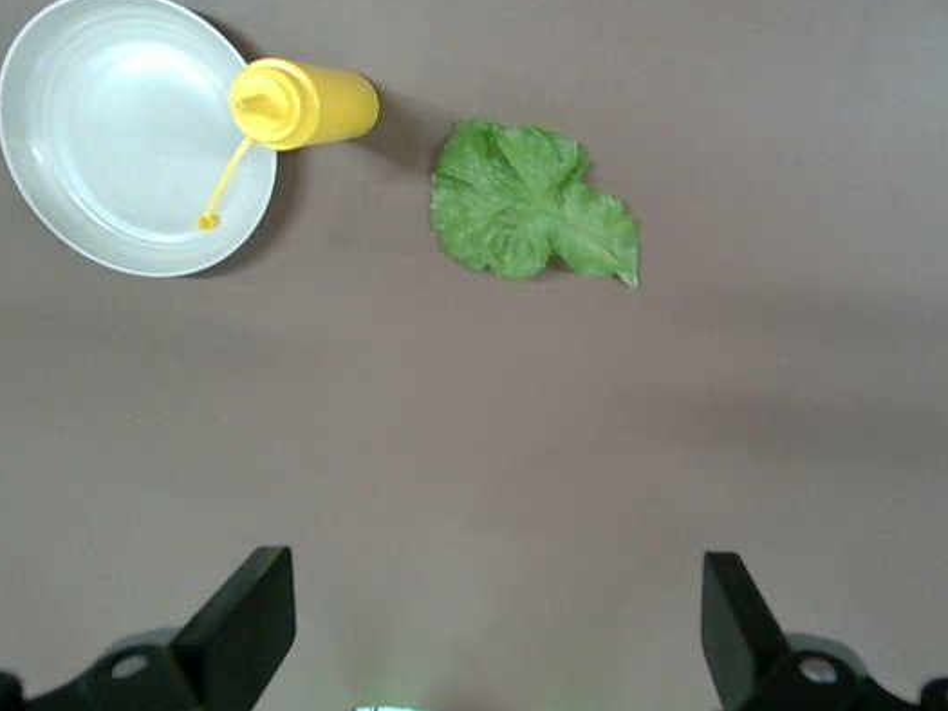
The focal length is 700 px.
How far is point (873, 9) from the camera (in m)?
0.477
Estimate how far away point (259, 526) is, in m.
0.608
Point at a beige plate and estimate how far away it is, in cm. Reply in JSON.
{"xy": [114, 130], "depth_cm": 51.0}
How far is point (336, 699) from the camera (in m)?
0.658
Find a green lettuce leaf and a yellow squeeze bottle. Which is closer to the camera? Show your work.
Green lettuce leaf: at (531, 203), depth ≈ 51.0 cm
Yellow squeeze bottle: at (313, 101), depth ≈ 37.5 cm
Depths: 37.5 < 51.0
Closer to the camera: yellow squeeze bottle
